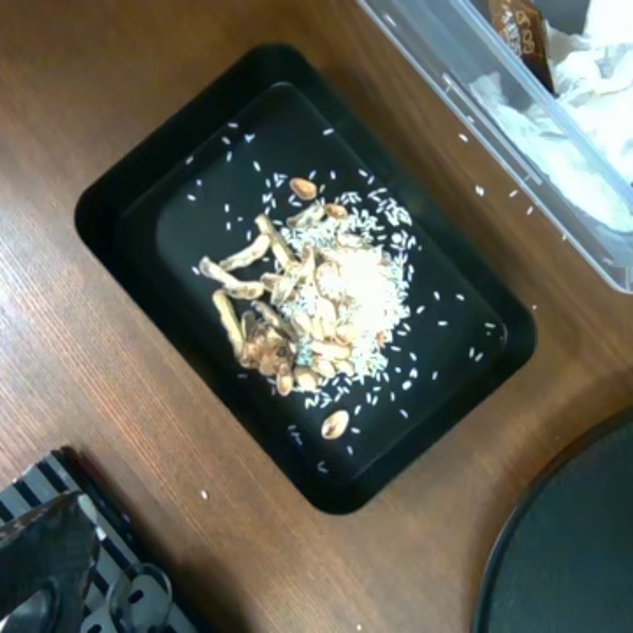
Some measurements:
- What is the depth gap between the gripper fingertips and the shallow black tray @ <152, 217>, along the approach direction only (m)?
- 0.325 metres.
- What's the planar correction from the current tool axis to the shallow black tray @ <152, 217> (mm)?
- Left: 161 millimetres, down: 42 millimetres.
